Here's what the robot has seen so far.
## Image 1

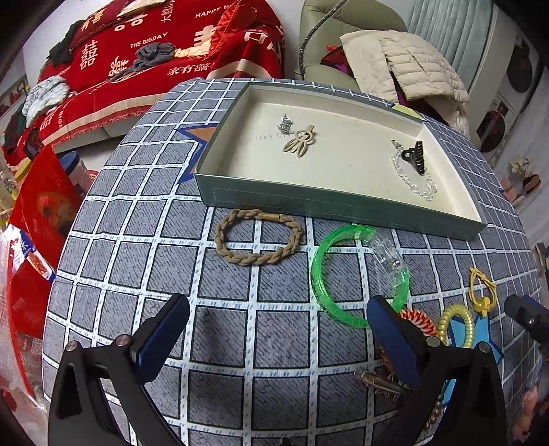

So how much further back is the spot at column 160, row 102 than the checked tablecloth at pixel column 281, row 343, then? From the camera, the spot at column 160, row 102 is more distant than the checked tablecloth at pixel column 281, row 343 by 147 mm.
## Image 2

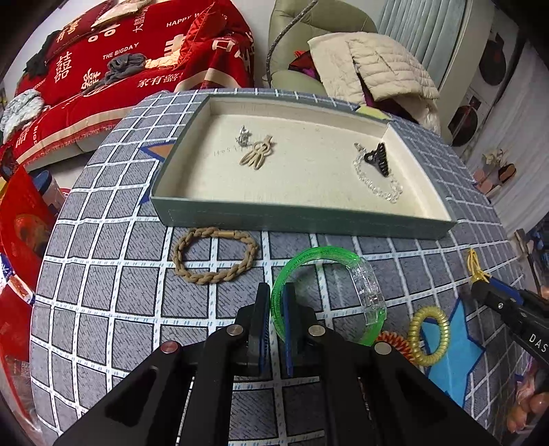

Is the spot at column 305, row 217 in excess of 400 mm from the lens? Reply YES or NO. NO
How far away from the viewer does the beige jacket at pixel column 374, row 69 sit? In this image, the depth of the beige jacket at pixel column 374, row 69 is roughly 465 mm.
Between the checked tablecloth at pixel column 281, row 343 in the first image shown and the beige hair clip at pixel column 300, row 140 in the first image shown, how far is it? From the beige hair clip at pixel column 300, row 140 in the first image shown to the checked tablecloth at pixel column 281, row 343 in the first image shown it is 193 mm.
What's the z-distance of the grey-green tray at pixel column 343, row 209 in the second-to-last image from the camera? Relative to the camera, the grey-green tray at pixel column 343, row 209 in the second-to-last image sits at a depth of 152 mm.
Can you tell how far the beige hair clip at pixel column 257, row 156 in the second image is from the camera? The estimated depth of the beige hair clip at pixel column 257, row 156 in the second image from the camera is 212 mm.
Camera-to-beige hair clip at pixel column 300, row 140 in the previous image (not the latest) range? The range from the camera to the beige hair clip at pixel column 300, row 140 in the previous image (not the latest) is 211 mm.
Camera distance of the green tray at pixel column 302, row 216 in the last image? The green tray at pixel column 302, row 216 in the last image lies at roughly 152 mm from the camera.
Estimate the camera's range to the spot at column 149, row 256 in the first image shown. The distance between the lens and the spot at column 149, row 256 in the first image shown is 137 mm.
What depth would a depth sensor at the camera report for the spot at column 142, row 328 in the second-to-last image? Measured from the camera, the spot at column 142, row 328 in the second-to-last image is 70 mm away.
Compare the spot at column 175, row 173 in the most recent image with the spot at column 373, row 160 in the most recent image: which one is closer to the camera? Of the spot at column 175, row 173 in the most recent image and the spot at column 373, row 160 in the most recent image, the shallower in depth is the spot at column 175, row 173 in the most recent image.
